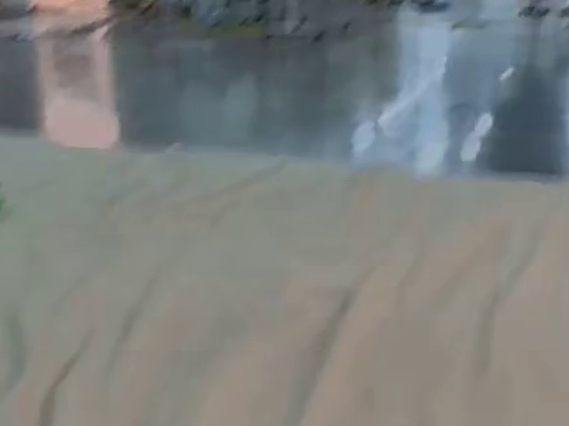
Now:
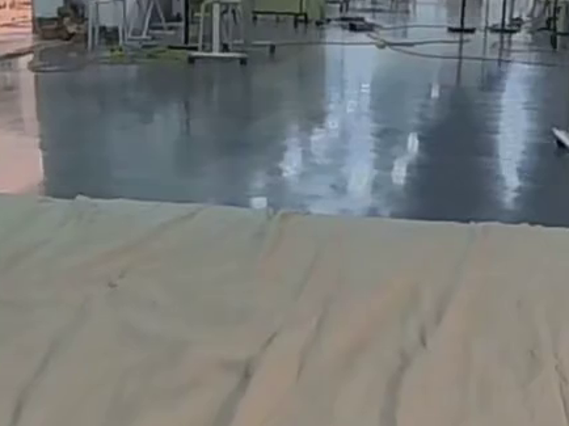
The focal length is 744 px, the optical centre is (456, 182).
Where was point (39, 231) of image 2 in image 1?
[136, 176]
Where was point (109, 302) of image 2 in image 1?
[210, 239]
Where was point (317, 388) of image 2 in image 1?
[416, 317]
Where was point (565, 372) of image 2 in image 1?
out of view
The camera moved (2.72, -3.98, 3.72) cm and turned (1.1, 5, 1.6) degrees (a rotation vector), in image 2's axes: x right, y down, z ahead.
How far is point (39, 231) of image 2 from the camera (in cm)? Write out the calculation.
Match in image 1: (136, 176)
Lens distortion: too large to triangulate
Depth by eye ≈ 88.8 cm
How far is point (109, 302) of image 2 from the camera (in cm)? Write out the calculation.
Match in image 1: (210, 239)
Lens distortion: too large to triangulate
Depth by eye ≈ 71.4 cm
